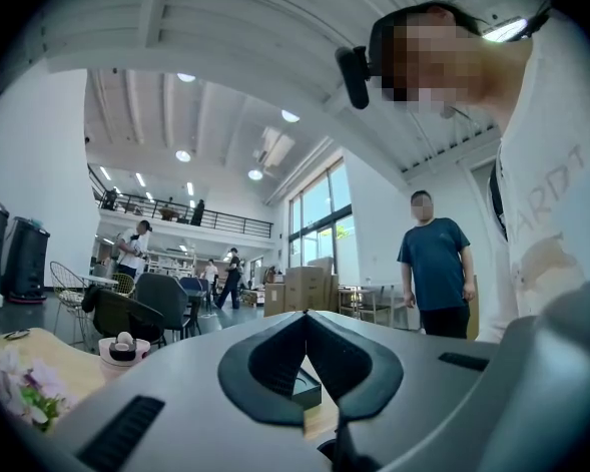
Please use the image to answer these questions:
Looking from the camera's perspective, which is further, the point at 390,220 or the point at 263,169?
the point at 263,169

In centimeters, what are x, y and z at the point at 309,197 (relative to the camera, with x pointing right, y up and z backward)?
(54.1, 147.8, -573.0)

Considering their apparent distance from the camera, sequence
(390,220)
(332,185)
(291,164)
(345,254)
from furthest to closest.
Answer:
1. (291,164)
2. (332,185)
3. (345,254)
4. (390,220)

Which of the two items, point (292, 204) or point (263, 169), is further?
point (292, 204)

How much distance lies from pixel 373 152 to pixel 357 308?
2.429m

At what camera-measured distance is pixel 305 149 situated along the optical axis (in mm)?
4924

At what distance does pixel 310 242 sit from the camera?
213.84 inches

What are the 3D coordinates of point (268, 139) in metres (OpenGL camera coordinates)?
(-0.839, 3.064, -4.309)

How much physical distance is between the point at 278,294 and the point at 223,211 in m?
4.503

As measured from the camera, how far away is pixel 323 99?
131.4cm

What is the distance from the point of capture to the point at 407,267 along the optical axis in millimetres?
1204

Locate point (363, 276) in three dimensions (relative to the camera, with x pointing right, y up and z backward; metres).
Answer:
(1.471, -0.872, -3.048)

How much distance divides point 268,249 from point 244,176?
3434mm

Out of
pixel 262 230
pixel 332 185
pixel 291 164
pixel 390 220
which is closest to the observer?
pixel 390 220

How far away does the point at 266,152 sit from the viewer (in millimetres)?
4830

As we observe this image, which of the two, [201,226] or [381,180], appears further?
[201,226]

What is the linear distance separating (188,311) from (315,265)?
7.463ft

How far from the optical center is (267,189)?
270.74 inches

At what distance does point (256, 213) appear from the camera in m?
6.486

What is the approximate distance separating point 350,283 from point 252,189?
5.493 metres

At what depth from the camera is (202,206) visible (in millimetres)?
5453

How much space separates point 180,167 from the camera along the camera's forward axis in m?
5.135

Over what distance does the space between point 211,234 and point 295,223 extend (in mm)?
3309
